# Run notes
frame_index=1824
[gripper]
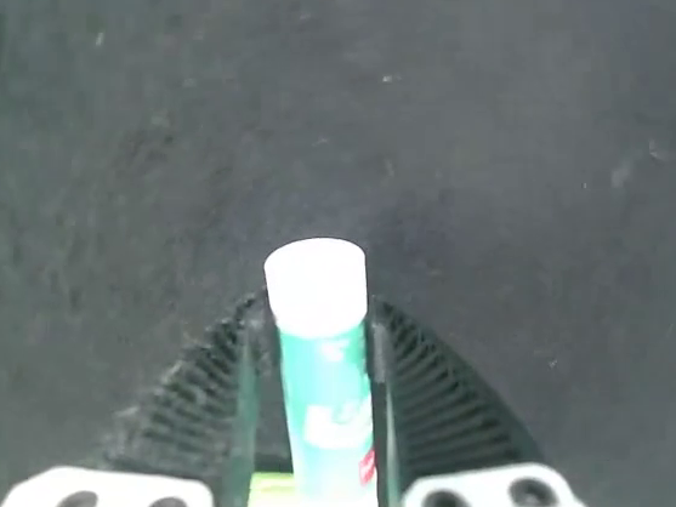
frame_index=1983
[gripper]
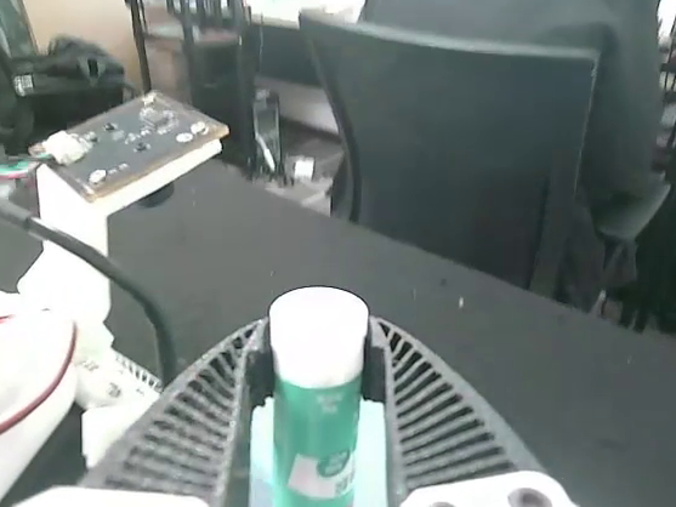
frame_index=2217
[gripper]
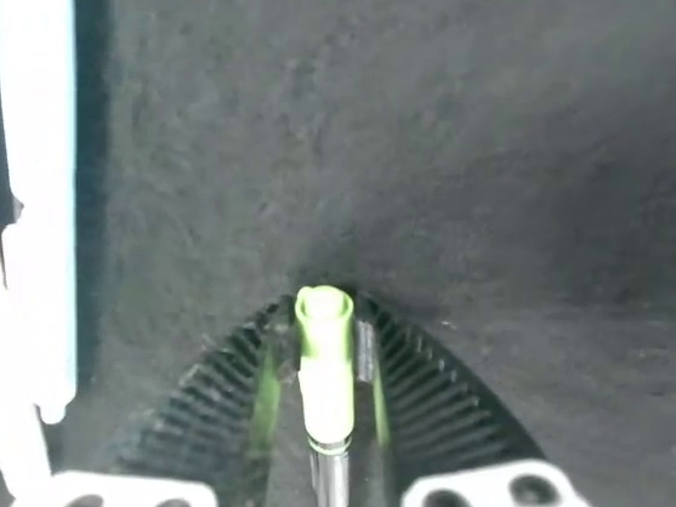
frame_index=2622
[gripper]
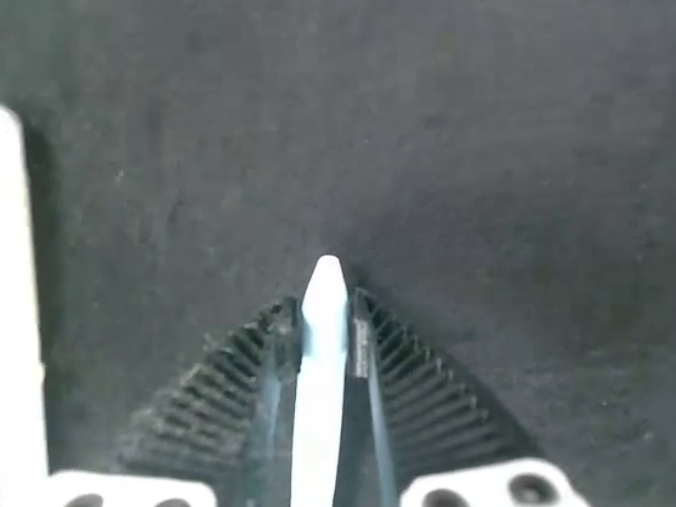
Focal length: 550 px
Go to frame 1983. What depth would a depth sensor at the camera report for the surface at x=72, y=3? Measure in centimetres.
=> approximately 207.3cm
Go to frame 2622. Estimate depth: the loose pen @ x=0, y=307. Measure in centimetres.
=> approximately 14.2cm
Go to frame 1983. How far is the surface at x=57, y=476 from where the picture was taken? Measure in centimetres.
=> approximately 33.7cm
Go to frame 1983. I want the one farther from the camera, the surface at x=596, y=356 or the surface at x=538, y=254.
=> the surface at x=538, y=254
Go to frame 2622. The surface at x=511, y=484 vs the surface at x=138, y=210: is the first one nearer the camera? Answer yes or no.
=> yes
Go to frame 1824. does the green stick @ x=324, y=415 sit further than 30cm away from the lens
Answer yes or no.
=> no
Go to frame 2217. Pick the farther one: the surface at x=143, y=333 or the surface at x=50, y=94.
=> the surface at x=143, y=333
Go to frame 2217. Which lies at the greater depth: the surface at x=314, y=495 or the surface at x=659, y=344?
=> the surface at x=314, y=495
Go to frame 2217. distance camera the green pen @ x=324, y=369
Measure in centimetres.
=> approximately 12.5cm
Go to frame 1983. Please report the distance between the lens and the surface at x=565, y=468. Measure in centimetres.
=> approximately 32.9cm
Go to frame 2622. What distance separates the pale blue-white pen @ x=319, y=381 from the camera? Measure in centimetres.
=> approximately 13.5cm
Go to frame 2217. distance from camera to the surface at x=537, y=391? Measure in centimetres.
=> approximately 13.5cm
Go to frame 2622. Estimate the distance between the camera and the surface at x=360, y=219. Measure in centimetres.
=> approximately 13.2cm
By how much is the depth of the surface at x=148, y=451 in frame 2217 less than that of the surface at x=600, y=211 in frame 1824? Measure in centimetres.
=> 7.2cm
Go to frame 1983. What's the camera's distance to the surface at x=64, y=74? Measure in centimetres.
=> approximately 177.5cm
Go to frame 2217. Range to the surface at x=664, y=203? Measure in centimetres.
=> approximately 10.6cm
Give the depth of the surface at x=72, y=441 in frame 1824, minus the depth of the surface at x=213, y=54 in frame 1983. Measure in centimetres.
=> -190.9cm
